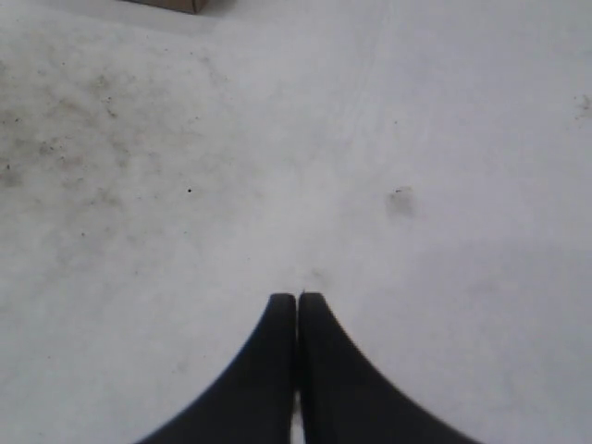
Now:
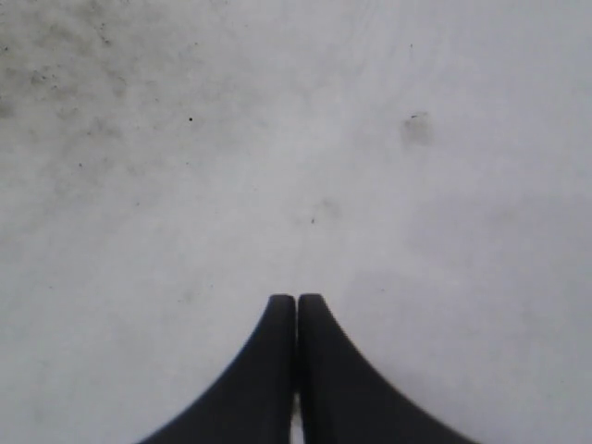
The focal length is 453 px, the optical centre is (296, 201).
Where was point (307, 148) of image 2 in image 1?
[299, 219]
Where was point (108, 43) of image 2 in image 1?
[114, 116]
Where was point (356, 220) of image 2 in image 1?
[345, 291]
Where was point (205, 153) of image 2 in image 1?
[203, 222]
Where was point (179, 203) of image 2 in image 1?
[177, 272]
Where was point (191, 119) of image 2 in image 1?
[189, 190]
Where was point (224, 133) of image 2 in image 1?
[221, 204]
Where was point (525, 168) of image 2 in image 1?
[503, 242]
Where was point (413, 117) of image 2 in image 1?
[397, 191]
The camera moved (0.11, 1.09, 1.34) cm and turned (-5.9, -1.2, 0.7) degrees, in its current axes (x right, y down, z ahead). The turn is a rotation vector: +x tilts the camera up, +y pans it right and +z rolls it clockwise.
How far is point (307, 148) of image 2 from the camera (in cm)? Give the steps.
Match in image 1: (299, 219)
Lens distortion: small
Without the rotation = (299, 219) rotated by (5.9, 1.2, -0.7) degrees = (308, 172)
Parallax in y = 172 - 148 = 24 px
Pixels from centre = 172 - 201 = -29 px
Depth = (focal length · move down - pixels from centre · move ahead) / parallax = (453 · 1.09 - (-29) · 1.34) / 24 = (493.77 - (-38.86)) / 24 = 532.63 / 24 = 22.2 cm
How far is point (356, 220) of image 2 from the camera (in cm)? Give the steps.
Match in image 1: (345, 291)
Lens distortion: small
Without the rotation = (345, 291) rotated by (5.9, 1.2, -0.7) degrees = (355, 243)
Parallax in y = 243 - 220 = 23 px
Pixels from centre = 243 - 201 = 42 px
Depth = (focal length · move down - pixels from centre · move ahead) / parallax = (453 · 1.09 - 42 · 1.34) / 23 = (493.77 - 56.28) / 23 = 437.49 / 23 = 19.0 cm
